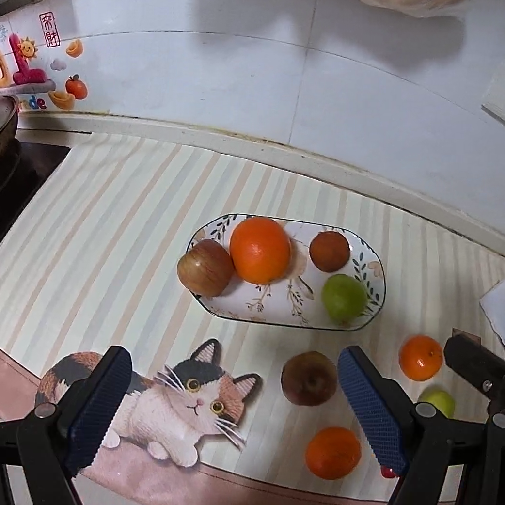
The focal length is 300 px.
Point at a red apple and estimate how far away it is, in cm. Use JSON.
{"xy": [205, 268], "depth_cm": 32.8}
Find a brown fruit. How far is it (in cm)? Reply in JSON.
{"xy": [329, 251], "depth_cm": 37.1}
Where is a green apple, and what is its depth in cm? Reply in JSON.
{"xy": [344, 297], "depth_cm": 33.9}
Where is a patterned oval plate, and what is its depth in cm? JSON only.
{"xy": [374, 272], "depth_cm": 39.4}
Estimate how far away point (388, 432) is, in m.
0.07
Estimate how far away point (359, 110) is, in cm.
37.2
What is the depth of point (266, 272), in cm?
35.1
